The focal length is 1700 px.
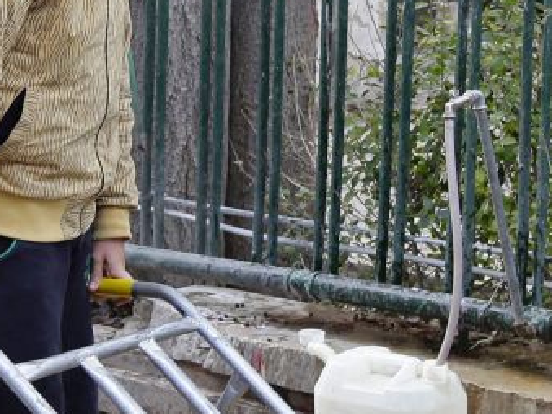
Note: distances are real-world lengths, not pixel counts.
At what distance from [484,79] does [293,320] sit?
993 mm

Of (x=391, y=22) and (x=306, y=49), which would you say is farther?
(x=306, y=49)

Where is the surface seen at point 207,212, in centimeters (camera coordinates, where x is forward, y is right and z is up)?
(554, -22, -2)

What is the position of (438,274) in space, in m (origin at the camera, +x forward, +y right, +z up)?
(5.14, 0.49, -0.20)

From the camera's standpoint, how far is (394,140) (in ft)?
16.7

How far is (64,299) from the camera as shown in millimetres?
3501

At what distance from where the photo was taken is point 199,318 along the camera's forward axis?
3338mm

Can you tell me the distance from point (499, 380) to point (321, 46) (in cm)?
118

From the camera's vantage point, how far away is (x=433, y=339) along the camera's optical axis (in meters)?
5.05

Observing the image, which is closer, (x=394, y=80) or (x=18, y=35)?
(x=18, y=35)

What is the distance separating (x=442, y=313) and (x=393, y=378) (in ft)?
3.83

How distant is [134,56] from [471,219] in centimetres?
155

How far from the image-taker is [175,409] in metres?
5.25

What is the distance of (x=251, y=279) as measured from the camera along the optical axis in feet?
17.5

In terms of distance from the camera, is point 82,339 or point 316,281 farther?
point 316,281

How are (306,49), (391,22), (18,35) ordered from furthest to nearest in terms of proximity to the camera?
(306,49) → (391,22) → (18,35)

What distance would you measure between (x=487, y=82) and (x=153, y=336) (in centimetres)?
200

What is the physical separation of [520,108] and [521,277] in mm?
486

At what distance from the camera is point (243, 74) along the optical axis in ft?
19.4

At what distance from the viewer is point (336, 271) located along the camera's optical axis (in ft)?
17.1

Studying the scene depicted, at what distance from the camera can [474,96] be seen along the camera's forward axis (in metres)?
3.98

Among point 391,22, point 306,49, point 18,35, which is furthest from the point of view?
point 306,49

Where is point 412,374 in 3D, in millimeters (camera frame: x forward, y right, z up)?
(3695, 295, -361)
